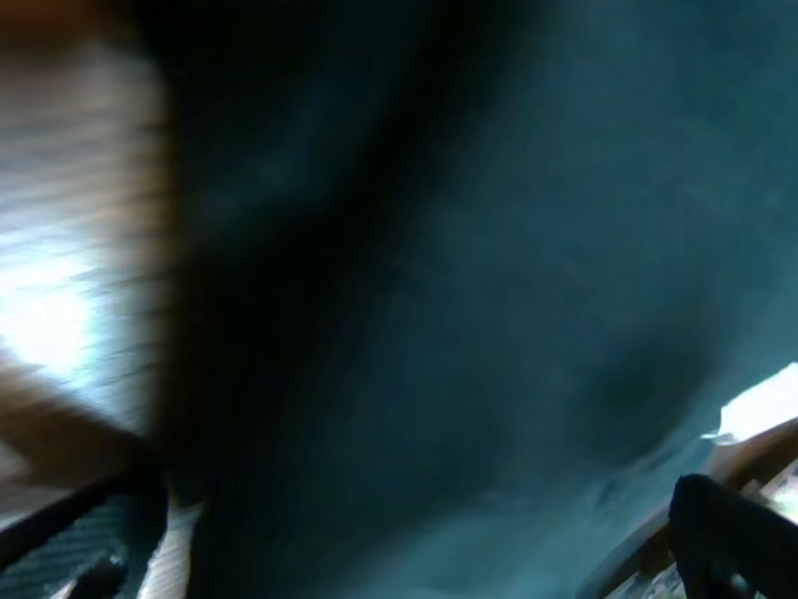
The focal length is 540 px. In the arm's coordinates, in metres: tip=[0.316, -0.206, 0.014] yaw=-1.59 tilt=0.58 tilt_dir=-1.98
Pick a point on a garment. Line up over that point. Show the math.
Garment: pixel (551, 208)
Where the gripper would land: (364, 417)
Error right in the picture ≈ 0.042 m
Error up in the picture ≈ 0.035 m
Picture right, in the arm's axes = (cos(yaw), sin(yaw)) = (cos(-1.59), sin(-1.59)) = (-0.019, -1.000)
Picture up, in the arm's axes = (-sin(yaw), cos(yaw)) = (1.000, -0.019)
Move = error right * picture right + error up * picture up = 0.042 * (-0.019, -1.000) + 0.035 * (1.000, -0.019) = (0.034, -0.043) m
Target = tip + move = (0.316, -0.206) + (0.034, -0.043) = (0.350, -0.249) m
Length of the move = sqrt(0.034^2 + (-0.043)^2) = 0.055 m
Lined up before moving (within 0.02 m)? 0.055 >= 0.02, so no
